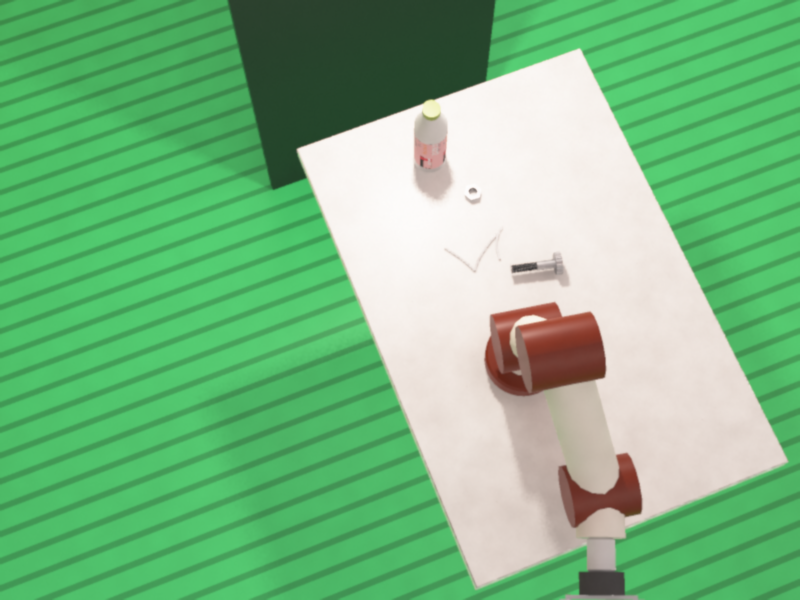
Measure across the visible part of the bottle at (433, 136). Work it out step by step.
Actual size ~ 5.4 cm
Edges: (414, 135), (447, 137)
Apparent size = sqrt((447 - 414)**2 + (137 - 135)**2) = 33 px
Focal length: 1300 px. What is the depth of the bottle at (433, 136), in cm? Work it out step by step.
Depth = focal length * actual size / apparent size = 1300 * 5.4 / 33 = 212.7 cm
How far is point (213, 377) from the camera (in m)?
3.02
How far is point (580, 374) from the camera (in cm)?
171.7
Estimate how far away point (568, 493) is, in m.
1.89
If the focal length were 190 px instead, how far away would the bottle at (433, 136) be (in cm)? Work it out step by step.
Depth = focal length * actual size / apparent size = 190 * 5.4 / 33 = 31.1 cm
